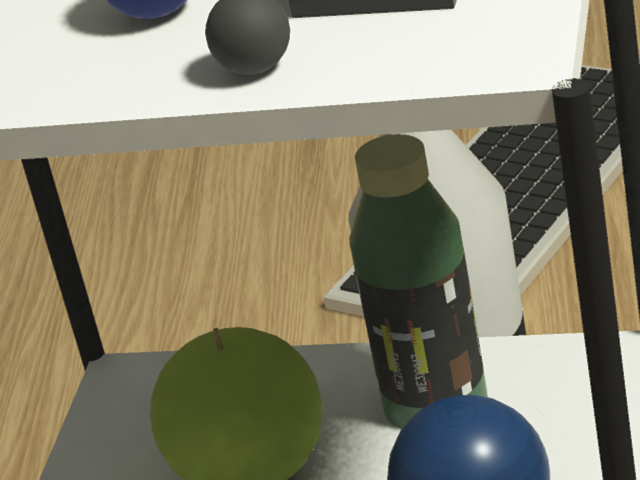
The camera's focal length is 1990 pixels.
depth to the bottle near (412, 282)	0.85 m.
the point at (293, 331) depth	1.43 m.
lens-to-ball near (247, 34) distance	0.67 m.
depth to the point at (67, 103)	0.69 m.
estimated depth of the point at (472, 142)	1.58 m.
depth at the point at (514, 154)	1.55 m.
deeper of the point at (462, 387) and the point at (281, 296)	The point at (281, 296).
point-to-point distance the ball near (247, 34)–the bottle near (412, 282)	0.21 m.
